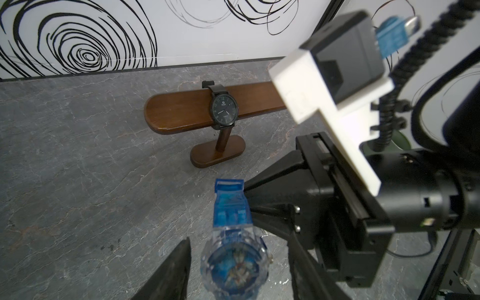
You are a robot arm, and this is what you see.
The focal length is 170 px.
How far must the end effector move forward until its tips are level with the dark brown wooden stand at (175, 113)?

14.2 centimeters from the fingertips.

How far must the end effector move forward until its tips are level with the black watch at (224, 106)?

16.5 centimeters from the fingertips.

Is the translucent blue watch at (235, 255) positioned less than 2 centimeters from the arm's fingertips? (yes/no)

Yes

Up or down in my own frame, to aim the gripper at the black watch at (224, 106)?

You'd move up.

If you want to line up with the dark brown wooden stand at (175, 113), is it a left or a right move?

Confirmed: left.

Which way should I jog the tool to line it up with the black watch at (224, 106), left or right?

I'm going with left.

